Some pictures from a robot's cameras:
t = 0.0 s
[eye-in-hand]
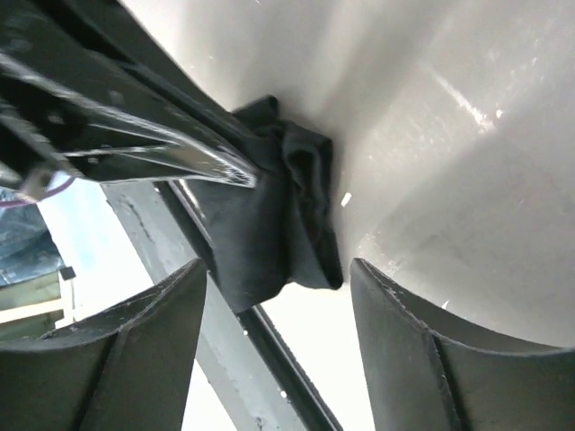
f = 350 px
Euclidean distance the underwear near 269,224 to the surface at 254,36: 9.5 cm
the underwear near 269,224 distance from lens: 16.5 cm
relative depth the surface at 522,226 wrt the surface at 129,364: 4.1 cm
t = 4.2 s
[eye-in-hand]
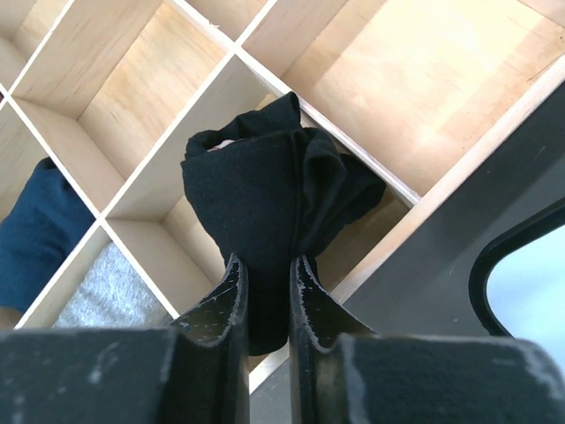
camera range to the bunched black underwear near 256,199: 13.4 cm
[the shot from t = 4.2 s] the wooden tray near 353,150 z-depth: 13.9 cm
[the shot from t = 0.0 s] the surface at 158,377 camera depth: 9.1 cm
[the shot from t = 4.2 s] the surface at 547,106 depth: 15.9 cm
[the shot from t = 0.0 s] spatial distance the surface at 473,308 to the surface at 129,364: 12.2 cm
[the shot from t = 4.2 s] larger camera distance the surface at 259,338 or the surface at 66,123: The surface at 66,123
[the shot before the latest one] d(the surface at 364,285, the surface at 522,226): 5.5 cm
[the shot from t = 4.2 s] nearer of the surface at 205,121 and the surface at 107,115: The surface at 205,121
